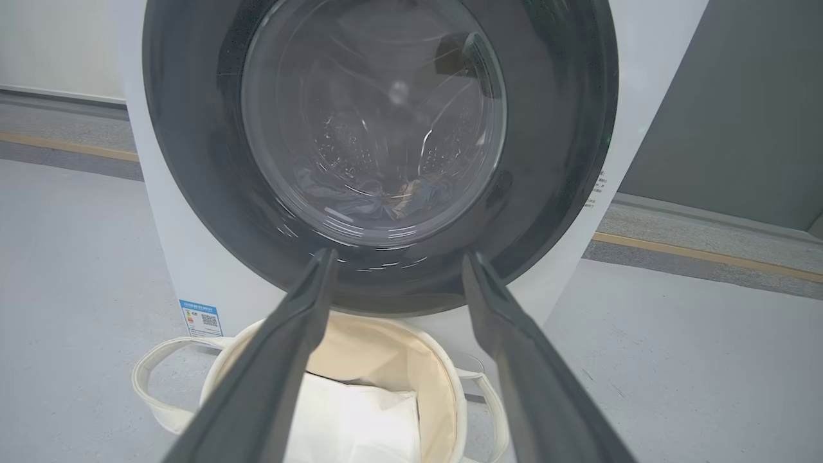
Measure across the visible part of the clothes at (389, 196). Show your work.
True size ~ 21.0 cm
Opposite edges: (300, 190), (446, 201)
Size in pixels = sqrt((446 - 300)**2 + (201 - 190)**2) = 146 px
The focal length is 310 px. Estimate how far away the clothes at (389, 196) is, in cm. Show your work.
Depth = focal length * true size / size in pixels = 310 * 21.0 / 146 = 44.6 cm
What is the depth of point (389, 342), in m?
0.483
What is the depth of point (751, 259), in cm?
117.0
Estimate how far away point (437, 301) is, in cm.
42.3
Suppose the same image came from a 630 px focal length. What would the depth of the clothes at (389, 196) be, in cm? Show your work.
Depth = focal length * true size / size in pixels = 630 * 21.0 / 146 = 90.6 cm
